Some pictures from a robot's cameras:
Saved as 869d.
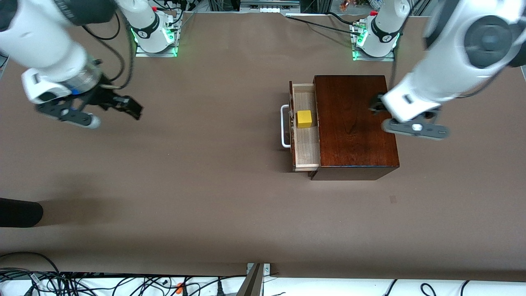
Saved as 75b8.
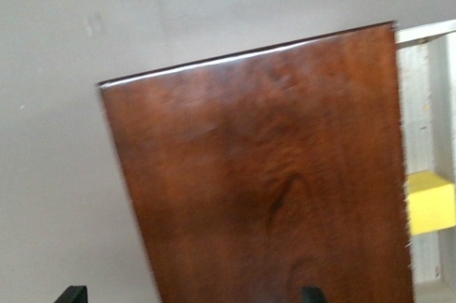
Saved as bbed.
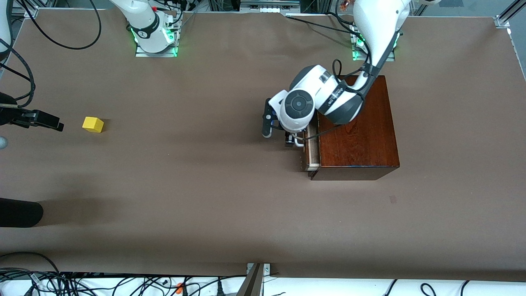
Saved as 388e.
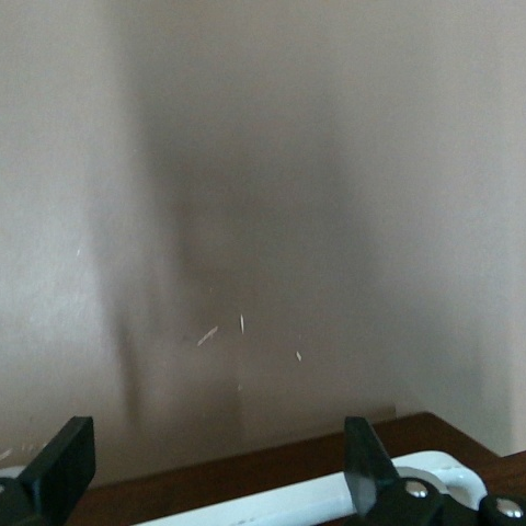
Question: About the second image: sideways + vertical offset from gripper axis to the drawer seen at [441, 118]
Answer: Right: 244 mm and up: 85 mm

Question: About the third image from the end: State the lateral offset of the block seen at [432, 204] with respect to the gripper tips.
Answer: Right: 235 mm

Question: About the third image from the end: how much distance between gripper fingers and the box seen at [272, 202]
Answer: About 186 mm

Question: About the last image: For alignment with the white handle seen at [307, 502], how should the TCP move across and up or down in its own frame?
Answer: Right: 38 mm and down: 44 mm

